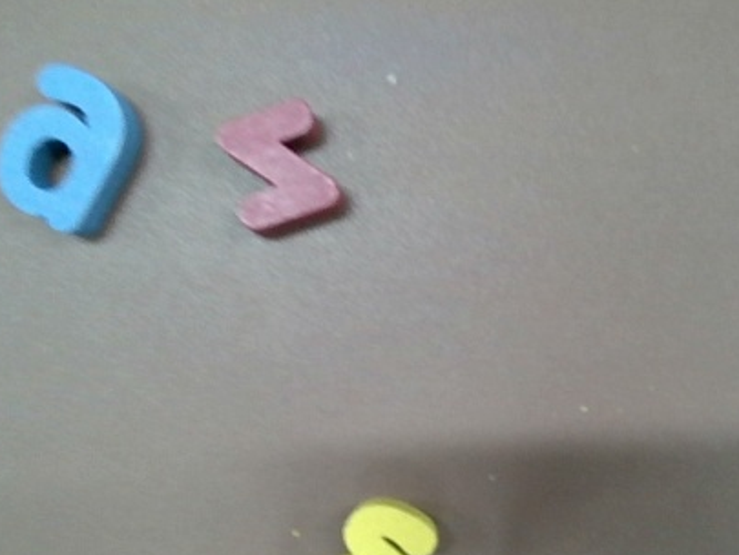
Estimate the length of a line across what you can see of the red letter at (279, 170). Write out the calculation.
Physical size ≈ 2.6 cm
Edges: (260, 111), (296, 223)
Size in the image = sqrt((296 - 260)^2 + (223 - 111)^2) = 118 px
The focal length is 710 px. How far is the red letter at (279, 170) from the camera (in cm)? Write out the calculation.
Depth = focal length * physical size / size in the image = 710 * 2.6 / 118 = 15.6 cm
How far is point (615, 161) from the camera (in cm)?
15.9
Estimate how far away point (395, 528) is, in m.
0.157
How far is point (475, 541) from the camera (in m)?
0.164
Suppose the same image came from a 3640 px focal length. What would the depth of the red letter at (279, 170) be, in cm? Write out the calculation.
Depth = focal length * physical size / size in the image = 3640 * 2.6 / 118 = 80.2 cm
